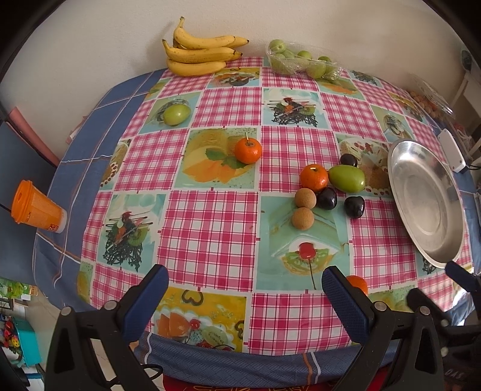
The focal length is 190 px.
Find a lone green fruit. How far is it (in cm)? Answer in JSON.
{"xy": [176, 114], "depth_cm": 27.1}
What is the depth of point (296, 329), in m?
0.17
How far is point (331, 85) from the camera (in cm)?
31.3
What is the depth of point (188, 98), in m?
0.32
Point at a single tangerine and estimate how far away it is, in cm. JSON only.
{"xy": [248, 150], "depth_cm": 22.3}
